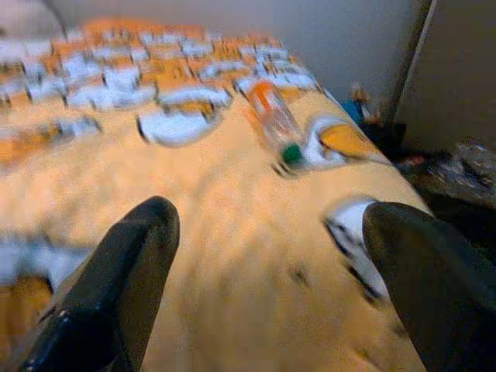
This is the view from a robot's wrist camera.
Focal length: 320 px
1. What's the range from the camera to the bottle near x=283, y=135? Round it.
The bottle near x=283, y=135 sits about 47 centimetres away.
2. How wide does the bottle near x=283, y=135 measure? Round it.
I'd put it at 5 centimetres.
